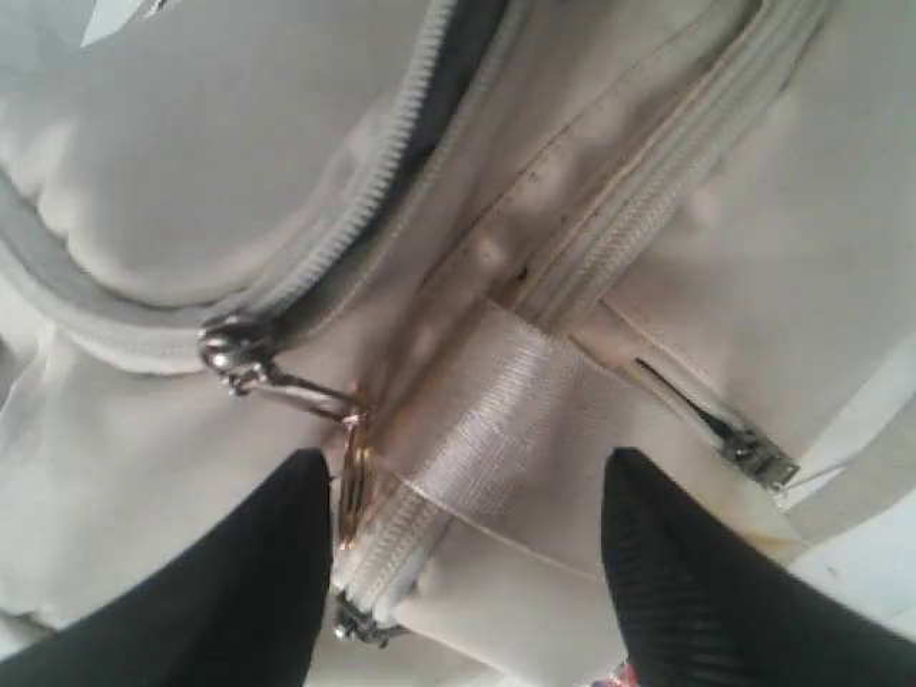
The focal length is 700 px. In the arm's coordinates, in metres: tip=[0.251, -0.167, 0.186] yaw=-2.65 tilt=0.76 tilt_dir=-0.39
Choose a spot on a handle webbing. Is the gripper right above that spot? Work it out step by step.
Handle webbing: pixel (501, 430)
Going straight down, the gripper lands at: (513, 495)
Error right in the image ~ 0.000 m
Error up in the image ~ 0.013 m
Image right, in the arm's axes = (cos(yaw), sin(yaw)) = (cos(-2.65), sin(-2.65)) = (-0.882, -0.472)
Image up, in the arm's axes = (-sin(yaw), cos(yaw)) = (0.472, -0.882)
Move = error right * image right + error up * image up = 0.000 * (-0.882, -0.472) + 0.013 * (0.472, -0.882) = (0.006, -0.011) m
Target = tip + move = (0.251, -0.167) + (0.006, -0.011) = (0.257, -0.178) m
Distance to move = sqrt(0.006**2 + (-0.011)**2) = 0.013 m
Lined up (within 0.02 m)? 0.013 < 0.02, so yes
